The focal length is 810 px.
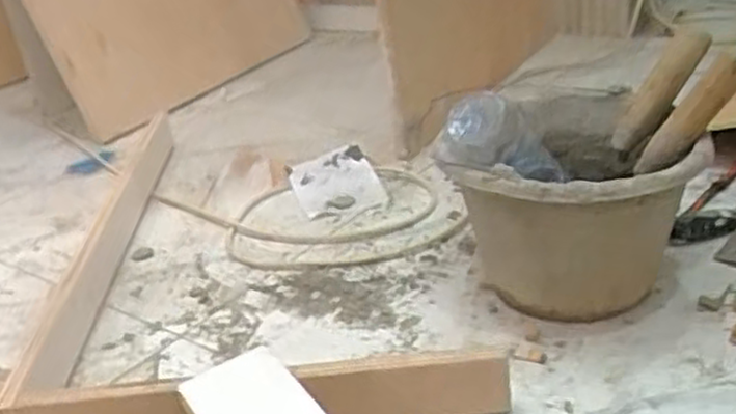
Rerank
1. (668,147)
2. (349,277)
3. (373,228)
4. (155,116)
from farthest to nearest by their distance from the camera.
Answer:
(155,116) → (373,228) → (349,277) → (668,147)

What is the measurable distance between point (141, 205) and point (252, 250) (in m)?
0.24

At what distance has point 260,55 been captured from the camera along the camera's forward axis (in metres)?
1.60

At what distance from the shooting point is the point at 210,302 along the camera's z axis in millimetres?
838

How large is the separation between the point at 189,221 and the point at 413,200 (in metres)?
0.28

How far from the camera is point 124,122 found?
1.33m

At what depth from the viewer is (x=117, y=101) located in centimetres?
135.3

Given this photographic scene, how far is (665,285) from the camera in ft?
2.47

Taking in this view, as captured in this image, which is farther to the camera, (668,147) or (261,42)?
(261,42)

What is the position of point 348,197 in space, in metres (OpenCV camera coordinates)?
(-0.024, -0.012, 1.000)

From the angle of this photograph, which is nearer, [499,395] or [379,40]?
[499,395]

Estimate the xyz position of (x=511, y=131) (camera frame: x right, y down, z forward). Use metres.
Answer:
(0.116, -0.062, 0.654)

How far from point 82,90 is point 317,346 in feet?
2.56

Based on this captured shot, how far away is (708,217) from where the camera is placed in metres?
0.83

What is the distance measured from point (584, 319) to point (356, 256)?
265 mm

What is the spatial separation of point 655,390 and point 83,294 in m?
0.58

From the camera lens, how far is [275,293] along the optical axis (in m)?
0.84

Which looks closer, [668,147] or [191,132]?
[668,147]

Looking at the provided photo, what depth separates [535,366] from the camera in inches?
26.82

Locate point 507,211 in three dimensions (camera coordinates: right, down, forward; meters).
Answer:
(0.114, 0.003, 0.664)

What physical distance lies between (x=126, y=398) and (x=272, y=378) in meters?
0.13

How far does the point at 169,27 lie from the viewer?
59.26 inches

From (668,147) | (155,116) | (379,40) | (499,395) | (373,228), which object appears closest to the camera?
(499,395)
